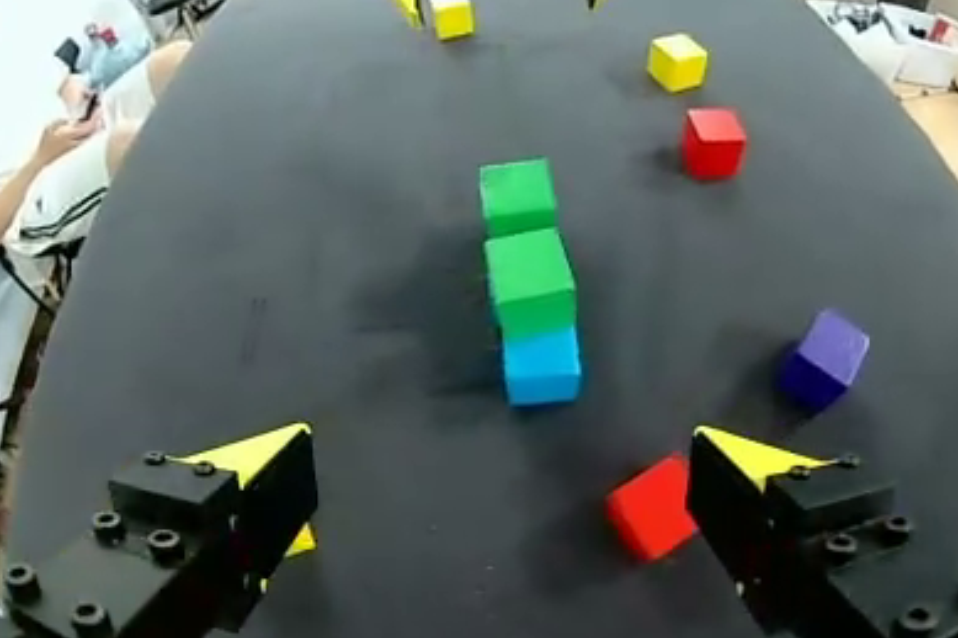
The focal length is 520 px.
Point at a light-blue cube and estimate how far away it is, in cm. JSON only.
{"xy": [543, 370], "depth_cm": 20.2}
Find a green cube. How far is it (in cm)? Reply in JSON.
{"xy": [528, 269], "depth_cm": 19.8}
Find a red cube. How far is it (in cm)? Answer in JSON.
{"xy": [712, 134], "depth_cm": 27.9}
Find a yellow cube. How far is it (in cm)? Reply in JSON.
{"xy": [680, 60], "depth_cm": 33.1}
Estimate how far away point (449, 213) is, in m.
0.298
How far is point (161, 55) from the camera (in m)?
0.967
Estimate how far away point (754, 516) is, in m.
0.073
